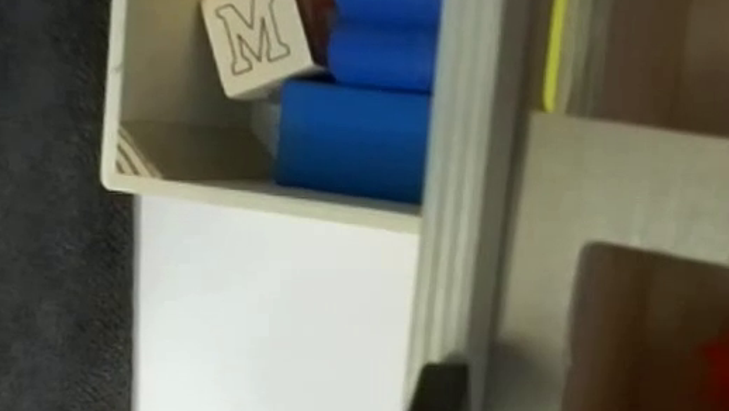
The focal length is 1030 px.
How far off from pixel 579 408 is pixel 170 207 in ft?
0.72

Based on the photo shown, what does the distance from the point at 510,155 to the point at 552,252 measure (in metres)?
0.02

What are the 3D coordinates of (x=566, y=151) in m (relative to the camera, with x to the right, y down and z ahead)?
(0.031, -0.008, 0.157)

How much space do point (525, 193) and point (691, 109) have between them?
0.13 meters

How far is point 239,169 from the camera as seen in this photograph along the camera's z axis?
1.046 ft

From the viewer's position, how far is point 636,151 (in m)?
0.15

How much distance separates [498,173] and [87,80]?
8.99 inches

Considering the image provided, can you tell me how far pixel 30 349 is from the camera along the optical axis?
0.38 m

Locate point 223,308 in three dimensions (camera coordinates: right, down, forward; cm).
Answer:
(-4.5, 3.5, 35.3)

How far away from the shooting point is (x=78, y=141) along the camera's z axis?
0.36 meters

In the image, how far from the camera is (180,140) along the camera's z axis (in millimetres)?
309

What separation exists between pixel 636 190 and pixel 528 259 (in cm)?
2.0

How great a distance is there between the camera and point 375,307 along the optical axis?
0.33 m

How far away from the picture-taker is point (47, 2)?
1.199ft

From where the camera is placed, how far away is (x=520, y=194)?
6.31 inches

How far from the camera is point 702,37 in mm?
268

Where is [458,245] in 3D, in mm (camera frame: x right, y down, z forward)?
(15, 6, 160)

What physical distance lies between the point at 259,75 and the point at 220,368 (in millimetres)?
106
